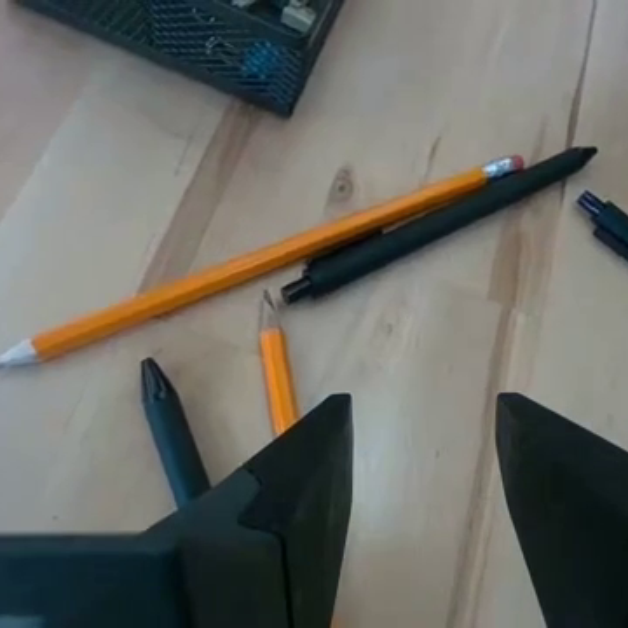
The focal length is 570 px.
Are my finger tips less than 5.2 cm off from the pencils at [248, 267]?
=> No.
